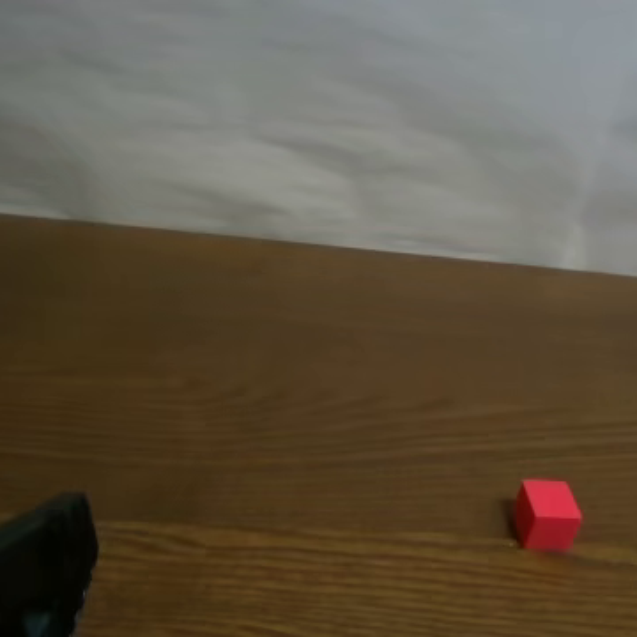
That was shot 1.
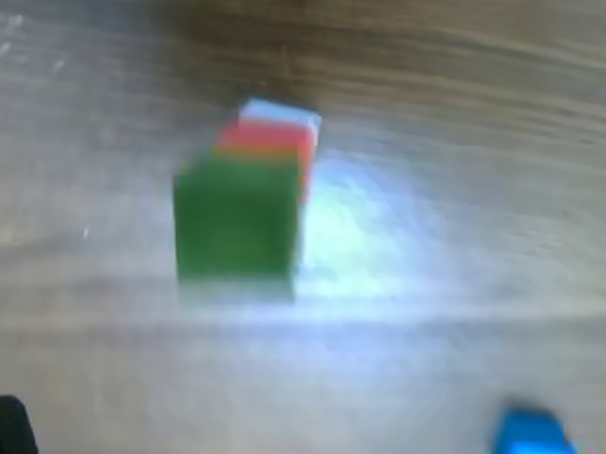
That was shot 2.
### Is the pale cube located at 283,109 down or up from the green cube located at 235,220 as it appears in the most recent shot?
up

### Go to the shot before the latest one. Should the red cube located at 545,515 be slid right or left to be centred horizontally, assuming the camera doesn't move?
left

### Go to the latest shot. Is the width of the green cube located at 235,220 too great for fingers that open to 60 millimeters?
no

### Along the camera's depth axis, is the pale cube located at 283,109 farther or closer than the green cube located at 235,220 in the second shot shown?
farther

